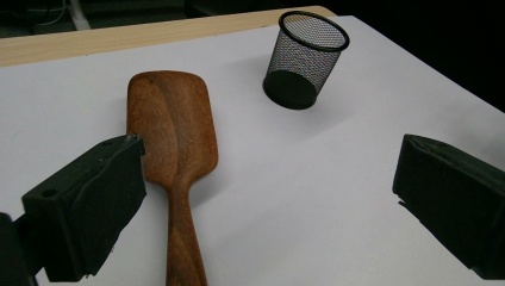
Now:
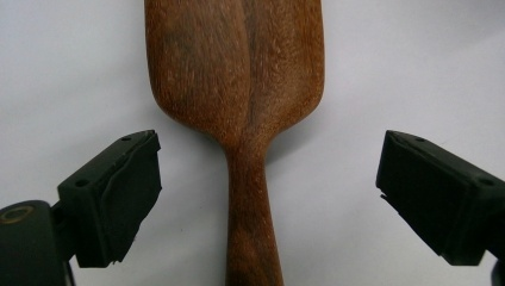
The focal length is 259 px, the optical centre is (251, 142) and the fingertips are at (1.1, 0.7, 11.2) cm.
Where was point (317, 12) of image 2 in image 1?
[210, 125]
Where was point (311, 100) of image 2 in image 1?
[211, 163]
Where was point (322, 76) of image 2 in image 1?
[215, 152]
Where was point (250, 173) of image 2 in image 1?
[179, 198]
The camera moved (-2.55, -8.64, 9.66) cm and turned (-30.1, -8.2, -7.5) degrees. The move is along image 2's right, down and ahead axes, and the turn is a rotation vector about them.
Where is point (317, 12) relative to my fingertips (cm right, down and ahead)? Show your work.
Same point in image 1: (210, 125)
Lens distortion: small
Corrected for the turn = (210, 125) rotated by (30.1, 8.2, 7.5) degrees = (257, -34)
Shift in x = 257 − 317 = -60 px
Pixels from centre = 257 − 251 = 6 px
Depth = (focal length × move right − pixels from centre × move ahead) / shift = (259 × (-2.55) − 6 × 9.66) / (-60) = (-660.45 − 57.96) / (-60) = -718.41 / (-60) = 12.0 cm
Right of the camera = (x − centre x) × depth / focal length = (317 − 251) × 12.0 / 259 = 3.1 cm
Down from the camera = (y − centre y) × depth / focal length = (12 − 142) × 12.0 / 259 = -6.0 cm
Offset = (right, down, depth) − fingertips = (3.1, -6.0, 12.0) − (1.1, 0.7, 11.2) = (2.0, -6.7, 0.8) cm
Is that point where the fingertips would close? no
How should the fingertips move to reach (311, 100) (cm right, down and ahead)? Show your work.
Same point in image 1: (211, 163)
Lens distortion: small
Corrected for the turn = (211, 163) rotated by (30.1, 8.2, 7.5) degrees = (254, 16)
Shift in y = 16 − 100 = -84 px
Pixels from centre = 16 − 142 = -126 px
Depth = (focal length × move down − pixels from centre × move ahead) / shift = (259 × (-8.64) − (-126) × 9.66) / (-84) = (-2237.76 − (-1217.16)) / (-84) = -1020.6 / (-84) = 12.2 cm
Right of the camera = (x − centre x) × depth / focal length = (311 − 251) × 12.2 / 259 = 2.8 cm
Down from the camera = (y − centre y) × depth / focal length = (100 − 142) × 12.2 / 259 = -2.0 cm
Offset = (right, down, depth) − fingertips = (2.8, -2.0, 12.2) − (1.1, 0.7, 11.2) = (1.7, -2.7, 1.0) cm
Is that point where the fingertips would close? no
